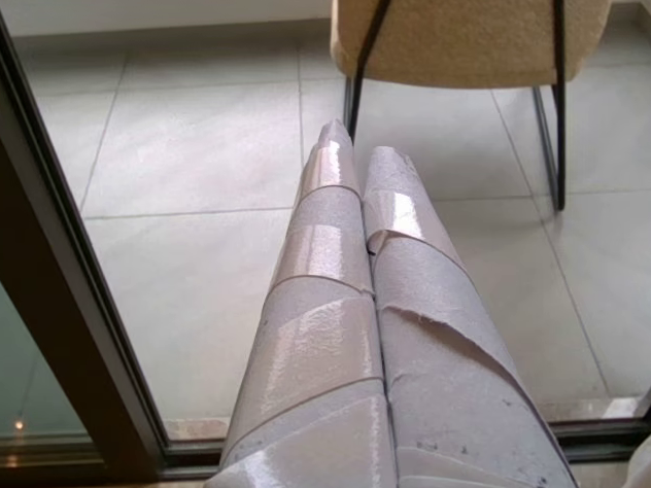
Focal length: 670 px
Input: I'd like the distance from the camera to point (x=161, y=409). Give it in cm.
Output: Roughly 134.7 cm.
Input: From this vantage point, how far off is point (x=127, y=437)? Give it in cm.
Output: The camera is 107.8 cm from point (x=127, y=437).
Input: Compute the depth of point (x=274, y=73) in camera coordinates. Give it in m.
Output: The depth is 2.158 m.
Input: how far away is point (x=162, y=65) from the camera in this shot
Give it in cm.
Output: I'd say 219.8 cm.
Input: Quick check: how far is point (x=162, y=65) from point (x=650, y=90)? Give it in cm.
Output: 154.5 cm or so.
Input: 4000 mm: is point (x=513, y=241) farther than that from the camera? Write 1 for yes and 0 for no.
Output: 0
